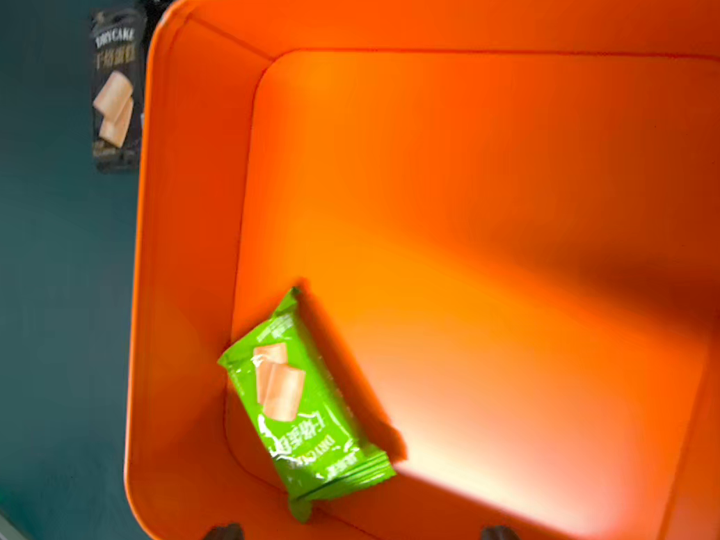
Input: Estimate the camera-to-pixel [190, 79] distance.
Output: That's 173 mm.
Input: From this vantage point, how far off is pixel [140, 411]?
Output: It's roughly 176 mm from the lens.
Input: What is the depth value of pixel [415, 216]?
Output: Roughly 184 mm from the viewpoint.
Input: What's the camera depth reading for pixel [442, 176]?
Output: I'd estimate 180 mm.
